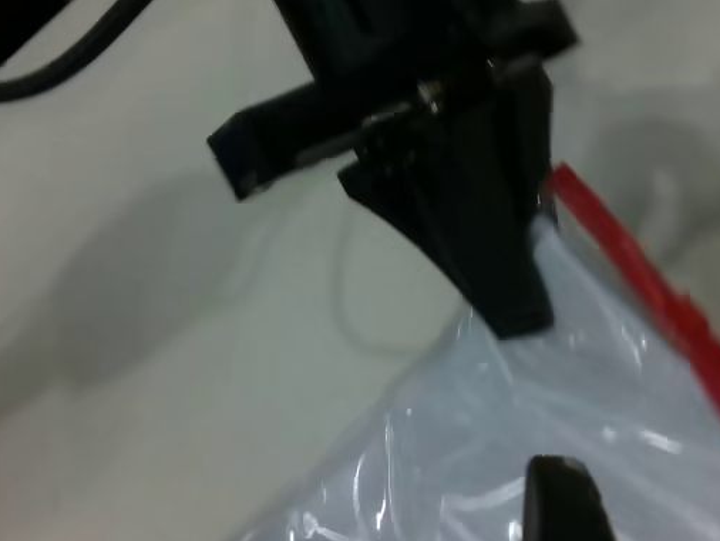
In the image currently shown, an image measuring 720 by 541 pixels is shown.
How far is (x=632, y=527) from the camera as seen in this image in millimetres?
259

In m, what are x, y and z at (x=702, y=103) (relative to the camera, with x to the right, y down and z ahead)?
(0.128, -0.063, 0.327)

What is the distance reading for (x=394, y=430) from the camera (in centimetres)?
32.8

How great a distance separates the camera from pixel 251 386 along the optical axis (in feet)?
1.273

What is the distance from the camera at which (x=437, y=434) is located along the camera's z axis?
31.7 cm

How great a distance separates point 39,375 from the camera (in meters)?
0.480

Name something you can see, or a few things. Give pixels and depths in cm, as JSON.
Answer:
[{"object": "bag", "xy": [485, 501], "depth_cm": 29.5}]

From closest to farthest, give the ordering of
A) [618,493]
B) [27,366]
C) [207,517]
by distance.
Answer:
[618,493]
[207,517]
[27,366]

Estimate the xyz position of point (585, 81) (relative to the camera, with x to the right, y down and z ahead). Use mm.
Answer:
(94, -79, 365)

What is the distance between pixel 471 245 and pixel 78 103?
438 mm

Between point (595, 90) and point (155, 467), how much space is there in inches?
10.03

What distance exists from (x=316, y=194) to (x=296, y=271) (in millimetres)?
42

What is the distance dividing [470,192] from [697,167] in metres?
0.130

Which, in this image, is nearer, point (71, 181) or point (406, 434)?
point (406, 434)

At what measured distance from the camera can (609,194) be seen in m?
0.332

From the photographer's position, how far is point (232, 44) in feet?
1.716

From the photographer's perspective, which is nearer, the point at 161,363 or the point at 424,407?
the point at 424,407

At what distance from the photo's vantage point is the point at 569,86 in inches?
14.47
